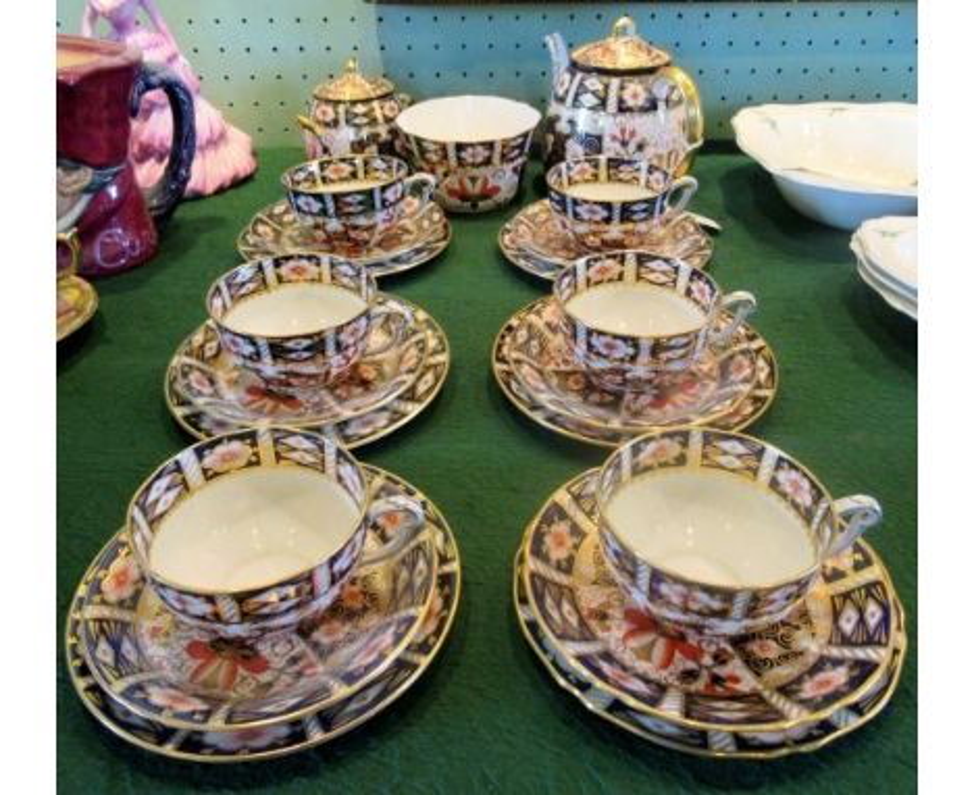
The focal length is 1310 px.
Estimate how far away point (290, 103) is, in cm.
101.3
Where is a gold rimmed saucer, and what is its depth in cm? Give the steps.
Location: (302, 725)
Edge pixels: (111, 729), (452, 617)
Size in pixels = sqrt((452 - 111)^2 + (729 - 617)^2) = 359 px
True size ≈ 14.4 cm
Depth = focal length * true size / size in pixels = 1310 * 14.4 / 359 = 52.5 cm
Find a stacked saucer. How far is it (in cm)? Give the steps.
Location: (263, 598)
Edge pixels: (71, 677), (446, 527)
Size in pixels = sqrt((446 - 71)^2 + (677 - 527)^2) = 404 px
True size ≈ 17.0 cm
Depth = focal length * true size / size in pixels = 1310 * 17.0 / 404 = 55.1 cm
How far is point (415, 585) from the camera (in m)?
0.561
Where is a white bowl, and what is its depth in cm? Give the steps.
Location: (835, 157)
Edge pixels: (735, 132), (916, 177)
Size in pixels = sqrt((916 - 735)^2 + (177 - 132)^2) = 187 px
True size ≈ 12.7 cm
Depth = focal length * true size / size in pixels = 1310 * 12.7 / 187 = 89.0 cm
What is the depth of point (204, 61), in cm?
99.2
